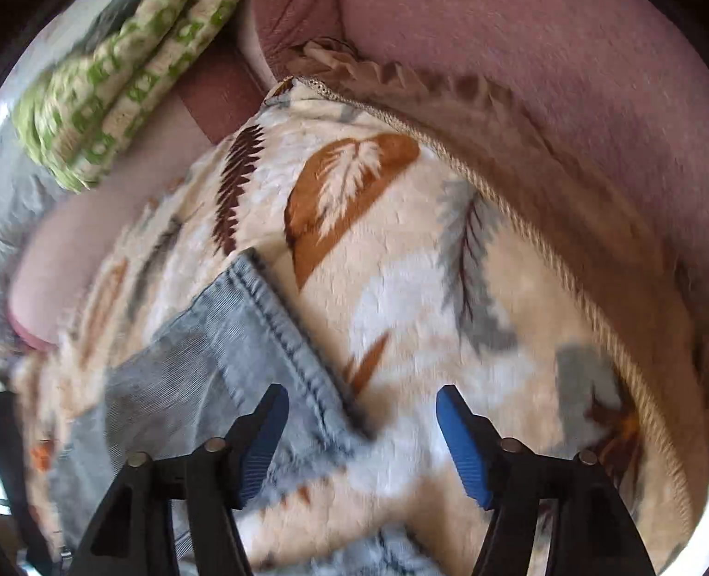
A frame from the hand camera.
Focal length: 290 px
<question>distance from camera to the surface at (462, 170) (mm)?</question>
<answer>214 mm</answer>
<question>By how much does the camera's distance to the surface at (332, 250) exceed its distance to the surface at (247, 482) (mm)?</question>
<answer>149 mm</answer>
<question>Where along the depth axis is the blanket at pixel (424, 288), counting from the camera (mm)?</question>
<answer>181 mm</answer>
